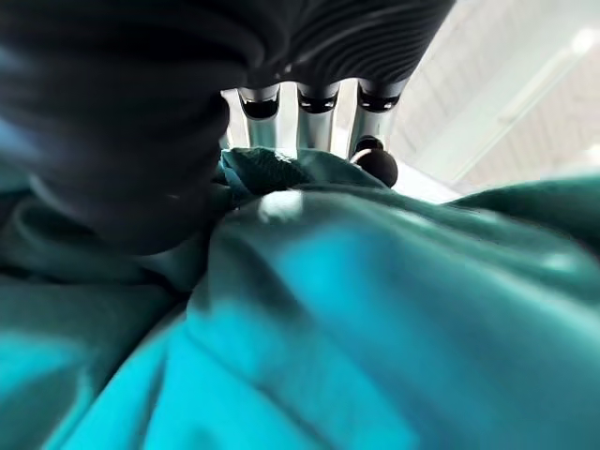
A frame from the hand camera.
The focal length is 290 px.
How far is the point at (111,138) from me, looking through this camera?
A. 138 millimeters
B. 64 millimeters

B.

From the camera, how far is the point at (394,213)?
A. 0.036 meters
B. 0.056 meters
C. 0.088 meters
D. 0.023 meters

C.

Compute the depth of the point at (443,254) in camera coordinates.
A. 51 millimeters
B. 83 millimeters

B.

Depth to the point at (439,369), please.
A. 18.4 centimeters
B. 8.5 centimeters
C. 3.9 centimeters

B.

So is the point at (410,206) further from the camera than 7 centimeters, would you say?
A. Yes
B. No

A.

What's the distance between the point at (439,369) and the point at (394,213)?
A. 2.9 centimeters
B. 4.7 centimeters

B.

